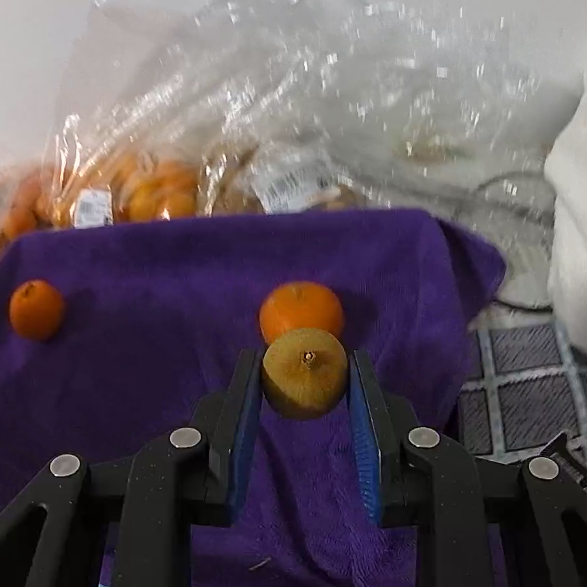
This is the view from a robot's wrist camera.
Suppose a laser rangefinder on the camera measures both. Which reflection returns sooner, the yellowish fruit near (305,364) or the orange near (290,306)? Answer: The yellowish fruit.
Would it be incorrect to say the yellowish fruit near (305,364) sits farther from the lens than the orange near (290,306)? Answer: Yes.
